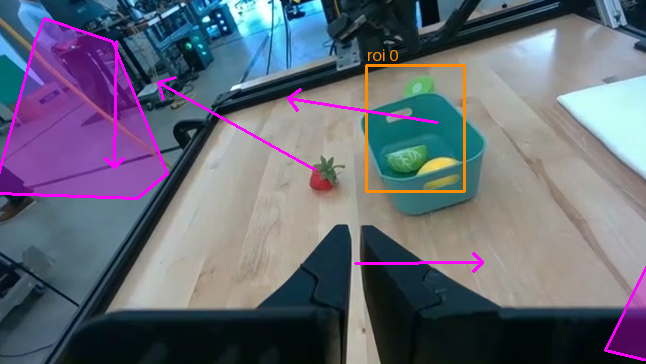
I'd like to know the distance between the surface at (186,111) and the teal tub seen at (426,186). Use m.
3.45m
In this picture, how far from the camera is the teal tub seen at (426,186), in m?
0.31m
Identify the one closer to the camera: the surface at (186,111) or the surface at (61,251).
The surface at (61,251)
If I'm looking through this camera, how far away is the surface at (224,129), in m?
0.68m
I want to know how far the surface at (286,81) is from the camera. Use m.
0.74m
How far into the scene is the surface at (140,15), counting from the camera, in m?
3.67m
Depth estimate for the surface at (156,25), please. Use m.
3.87m
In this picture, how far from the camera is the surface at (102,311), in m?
0.38m
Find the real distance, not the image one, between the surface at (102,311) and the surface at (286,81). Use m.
0.55m
